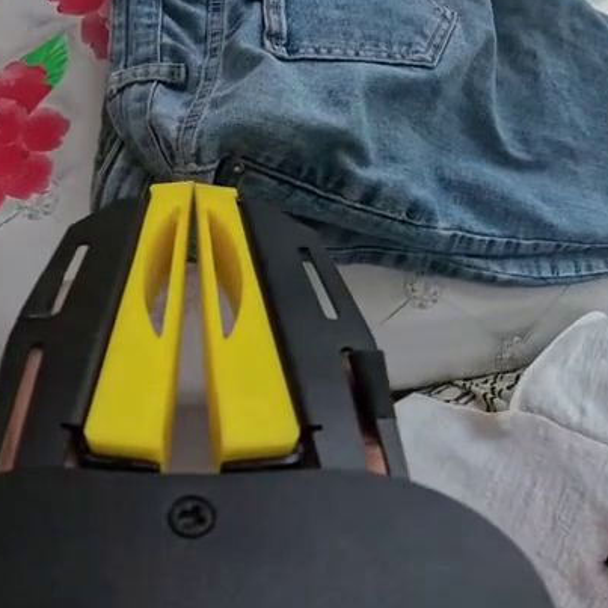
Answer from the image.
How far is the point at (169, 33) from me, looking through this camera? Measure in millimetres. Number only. 218
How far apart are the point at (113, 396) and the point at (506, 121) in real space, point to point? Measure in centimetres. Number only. 36.0
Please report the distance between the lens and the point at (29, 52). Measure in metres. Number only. 0.236
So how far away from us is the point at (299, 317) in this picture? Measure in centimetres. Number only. 8.7
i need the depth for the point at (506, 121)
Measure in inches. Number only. 12.5
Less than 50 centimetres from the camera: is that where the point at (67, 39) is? Yes.
